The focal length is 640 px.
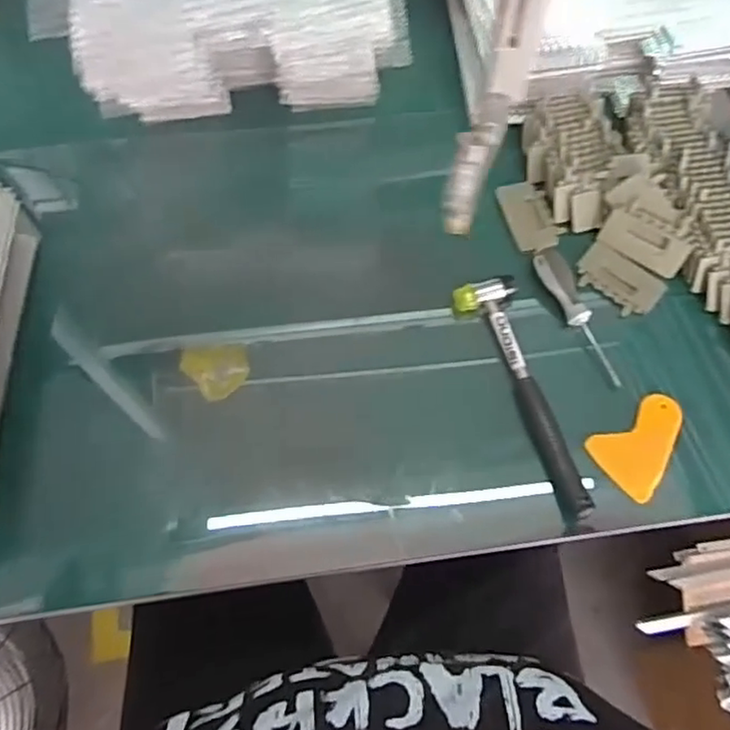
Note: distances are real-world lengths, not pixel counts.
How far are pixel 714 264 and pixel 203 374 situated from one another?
0.81m

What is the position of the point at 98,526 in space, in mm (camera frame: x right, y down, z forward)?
(-579, 351, 1388)

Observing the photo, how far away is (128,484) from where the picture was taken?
1.44 meters

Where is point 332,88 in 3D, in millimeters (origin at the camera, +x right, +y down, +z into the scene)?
(-37, -318, 734)

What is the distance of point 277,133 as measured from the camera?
77.2 cm

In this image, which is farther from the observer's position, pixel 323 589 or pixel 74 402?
pixel 74 402

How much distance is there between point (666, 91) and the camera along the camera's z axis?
0.70 metres

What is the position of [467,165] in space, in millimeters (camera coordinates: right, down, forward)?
(46, -91, 290)

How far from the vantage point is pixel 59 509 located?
4.312ft

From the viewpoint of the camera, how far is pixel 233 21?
570 millimetres

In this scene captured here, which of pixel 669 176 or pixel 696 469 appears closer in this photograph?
pixel 669 176

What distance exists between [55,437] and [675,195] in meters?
1.17

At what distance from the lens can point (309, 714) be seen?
0.31 meters

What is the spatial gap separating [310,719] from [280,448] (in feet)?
4.46

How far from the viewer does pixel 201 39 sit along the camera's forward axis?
1.889 ft

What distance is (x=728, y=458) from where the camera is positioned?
0.86m

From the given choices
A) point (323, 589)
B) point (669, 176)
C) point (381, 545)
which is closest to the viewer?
point (669, 176)

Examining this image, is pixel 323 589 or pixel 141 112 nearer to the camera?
pixel 141 112

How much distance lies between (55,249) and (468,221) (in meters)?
1.01

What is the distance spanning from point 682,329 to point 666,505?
0.27 meters

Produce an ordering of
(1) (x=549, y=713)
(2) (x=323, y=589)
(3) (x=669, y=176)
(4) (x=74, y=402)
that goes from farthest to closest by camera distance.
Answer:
(4) (x=74, y=402), (2) (x=323, y=589), (3) (x=669, y=176), (1) (x=549, y=713)

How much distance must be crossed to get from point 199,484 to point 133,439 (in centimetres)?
21.8

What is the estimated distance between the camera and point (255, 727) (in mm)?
315
